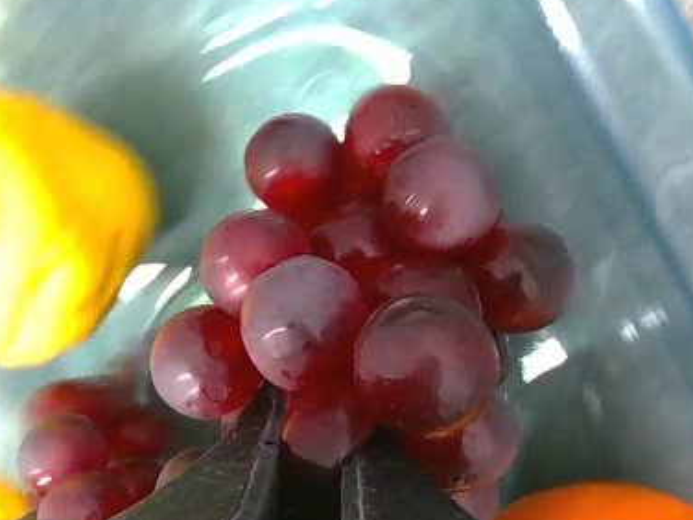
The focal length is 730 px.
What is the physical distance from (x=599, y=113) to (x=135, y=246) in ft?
0.340

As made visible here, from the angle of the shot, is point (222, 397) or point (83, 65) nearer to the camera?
point (222, 397)

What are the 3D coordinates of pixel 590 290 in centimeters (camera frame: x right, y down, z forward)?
(5.7, 0.7, 16.8)

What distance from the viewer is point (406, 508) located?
81 mm

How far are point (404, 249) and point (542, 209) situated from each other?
0.182ft

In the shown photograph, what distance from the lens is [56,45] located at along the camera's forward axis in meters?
0.199

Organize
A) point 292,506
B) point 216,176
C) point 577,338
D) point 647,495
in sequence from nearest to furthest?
point 292,506, point 647,495, point 577,338, point 216,176

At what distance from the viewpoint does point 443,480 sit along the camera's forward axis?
11.5cm

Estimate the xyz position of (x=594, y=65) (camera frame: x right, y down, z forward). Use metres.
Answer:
(0.053, -0.041, 0.156)

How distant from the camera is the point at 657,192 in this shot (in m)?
0.158

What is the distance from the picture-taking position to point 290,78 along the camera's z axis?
7.06 inches

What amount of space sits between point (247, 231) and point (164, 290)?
9.1 cm

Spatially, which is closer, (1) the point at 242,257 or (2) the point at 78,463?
(1) the point at 242,257

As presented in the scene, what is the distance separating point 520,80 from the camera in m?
0.162

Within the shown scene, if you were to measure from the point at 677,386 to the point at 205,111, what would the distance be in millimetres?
134

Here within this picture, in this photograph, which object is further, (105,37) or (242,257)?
(105,37)

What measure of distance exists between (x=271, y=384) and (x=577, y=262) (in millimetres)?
82

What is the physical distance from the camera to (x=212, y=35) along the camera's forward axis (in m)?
0.183

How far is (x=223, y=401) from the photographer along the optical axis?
0.400 feet

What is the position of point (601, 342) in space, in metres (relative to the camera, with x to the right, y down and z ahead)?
(0.060, 0.019, 0.170)

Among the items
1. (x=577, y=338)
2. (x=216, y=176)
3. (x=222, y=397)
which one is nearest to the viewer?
(x=222, y=397)

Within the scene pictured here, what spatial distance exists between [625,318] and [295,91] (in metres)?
0.095

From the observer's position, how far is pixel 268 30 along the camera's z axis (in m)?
0.178
